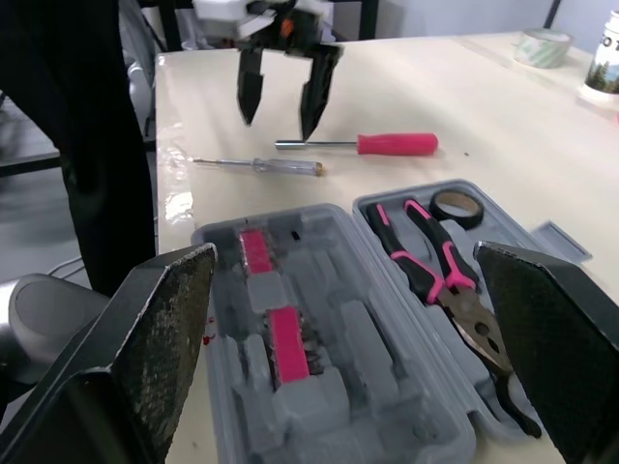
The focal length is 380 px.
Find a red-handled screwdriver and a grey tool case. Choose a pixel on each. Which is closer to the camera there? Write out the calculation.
Red-handled screwdriver: at (381, 144), depth ≈ 38.5 cm
Grey tool case: at (397, 391), depth ≈ 20.0 cm
Compare the depths: 20.0 < 38.5
Answer: grey tool case
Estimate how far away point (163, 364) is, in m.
0.067
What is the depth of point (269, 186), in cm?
35.5
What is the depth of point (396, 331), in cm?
22.4
